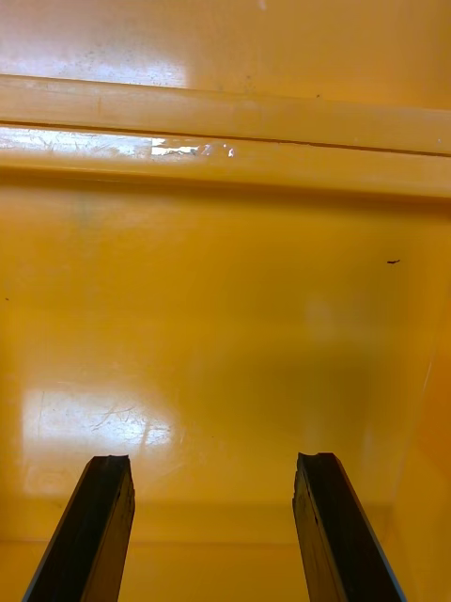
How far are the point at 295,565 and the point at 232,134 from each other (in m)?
0.306

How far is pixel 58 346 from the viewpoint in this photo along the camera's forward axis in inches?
9.09

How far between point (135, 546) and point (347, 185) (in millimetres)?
298

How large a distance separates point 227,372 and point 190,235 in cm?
9.2

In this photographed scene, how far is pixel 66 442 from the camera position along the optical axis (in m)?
0.253

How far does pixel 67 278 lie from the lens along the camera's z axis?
21.8 cm

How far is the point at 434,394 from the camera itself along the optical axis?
0.246 meters

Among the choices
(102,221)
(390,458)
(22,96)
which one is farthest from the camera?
(390,458)

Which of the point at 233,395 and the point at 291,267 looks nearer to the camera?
the point at 291,267

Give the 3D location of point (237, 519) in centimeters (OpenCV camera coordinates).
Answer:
(1.6, 17.3, 27.8)

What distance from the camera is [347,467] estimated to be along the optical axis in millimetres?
268

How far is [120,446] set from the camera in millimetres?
255

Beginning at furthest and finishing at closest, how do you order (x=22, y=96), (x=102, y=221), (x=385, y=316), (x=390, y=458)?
(x=390, y=458) → (x=385, y=316) → (x=102, y=221) → (x=22, y=96)

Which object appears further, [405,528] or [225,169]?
[405,528]

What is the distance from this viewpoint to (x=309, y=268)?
0.221 meters

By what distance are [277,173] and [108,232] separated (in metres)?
0.110

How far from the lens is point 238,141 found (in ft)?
0.455

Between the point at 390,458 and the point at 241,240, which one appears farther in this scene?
the point at 390,458

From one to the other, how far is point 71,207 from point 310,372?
17.8cm

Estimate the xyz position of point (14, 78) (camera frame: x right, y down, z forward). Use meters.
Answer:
(-0.072, -0.076, 0.130)

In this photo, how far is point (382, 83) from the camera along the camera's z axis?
192mm

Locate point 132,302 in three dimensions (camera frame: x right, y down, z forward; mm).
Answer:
(-51, 6, 224)

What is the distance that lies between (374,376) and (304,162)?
0.542ft
